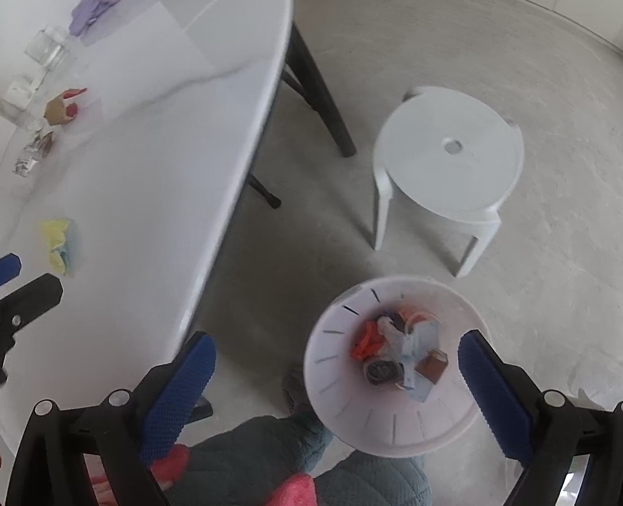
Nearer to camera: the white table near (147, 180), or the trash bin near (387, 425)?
the white table
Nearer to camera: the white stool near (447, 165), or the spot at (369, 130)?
the white stool near (447, 165)
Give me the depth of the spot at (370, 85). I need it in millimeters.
1038 millimeters
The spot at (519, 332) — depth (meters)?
0.733 meters
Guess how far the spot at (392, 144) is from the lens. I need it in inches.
20.1 inches
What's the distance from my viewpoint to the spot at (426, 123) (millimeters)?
504 millimeters
